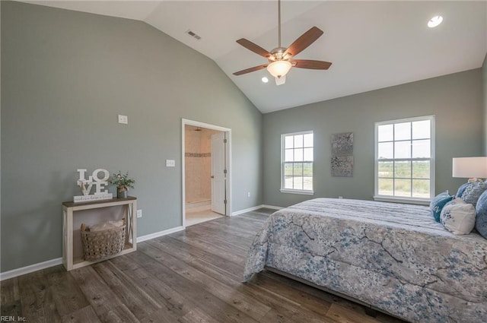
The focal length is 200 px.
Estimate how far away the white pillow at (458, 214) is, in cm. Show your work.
Edge pixels: (457, 198), (457, 234)
True span: about 27.6 cm
Apparent span = 234 - 198 = 36 px
Depth = focal length * true span / apparent span = 200 * 27.6 / 36 = 153.3 cm
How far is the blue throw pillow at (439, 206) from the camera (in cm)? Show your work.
Edge pixels: (447, 191), (432, 217)
True span: about 28.2 cm
Apparent span = sqrt((447 - 432)^2 + (217 - 191)^2) = 30 px
Depth = focal length * true span / apparent span = 200 * 28.2 / 30 = 188.0 cm
